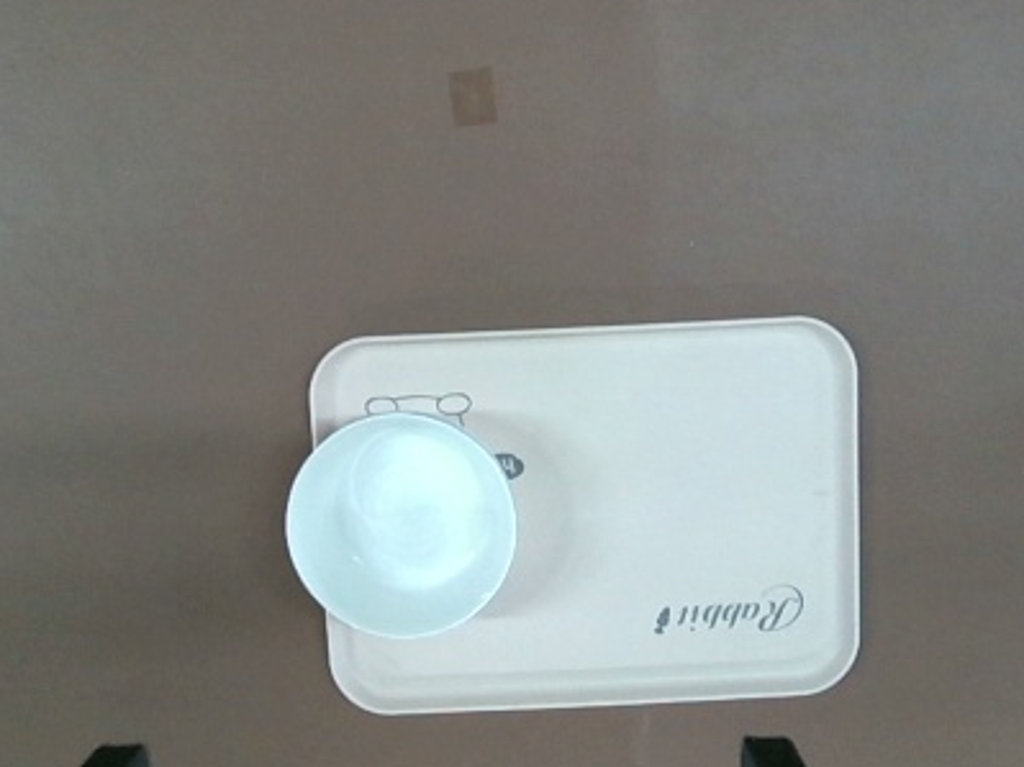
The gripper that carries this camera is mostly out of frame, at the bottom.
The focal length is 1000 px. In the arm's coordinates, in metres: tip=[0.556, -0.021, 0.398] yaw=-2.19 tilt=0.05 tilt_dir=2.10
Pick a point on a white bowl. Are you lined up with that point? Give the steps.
White bowl: pixel (399, 524)
Where the gripper would land: (510, 399)
Error right in the picture ~ -0.063 m
Error up in the picture ~ -0.067 m
Picture right, in the arm's axes = (cos(yaw), sin(yaw)) = (cos(-2.19), sin(-2.19)) = (-0.580, -0.814)
Picture up, in the arm's axes = (-sin(yaw), cos(yaw)) = (0.814, -0.580)
Move = error right * picture right + error up * picture up = -0.063 * (-0.580, -0.814) + (-0.067) * (0.814, -0.580) = (-0.018, 0.090) m
Target = tip + move = (0.556, -0.021) + (-0.018, 0.090) = (0.538, 0.069) m
Distance to move = sqrt((-0.018)**2 + 0.090**2) = 0.092 m
Lined up (within 0.02 m)? 0.092 >= 0.02, so no
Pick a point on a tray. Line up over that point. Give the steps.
Tray: pixel (678, 460)
Where the gripper would land: (510, 399)
Error right in the picture ~ 0.095 m
Error up in the picture ~ -0.037 m
Picture right, in the arm's axes = (cos(yaw), sin(yaw)) = (cos(-2.19), sin(-2.19)) = (-0.580, -0.814)
Picture up, in the arm's axes = (-sin(yaw), cos(yaw)) = (0.814, -0.580)
Move = error right * picture right + error up * picture up = 0.095 * (-0.580, -0.814) + (-0.037) * (0.814, -0.580) = (-0.085, -0.056) m
Target = tip + move = (0.556, -0.021) + (-0.085, -0.056) = (0.471, -0.077) m
Distance to move = sqrt((-0.085)**2 + (-0.056)**2) = 0.102 m
Already lined up (within 0.02 m)? 0.102 >= 0.02, so no
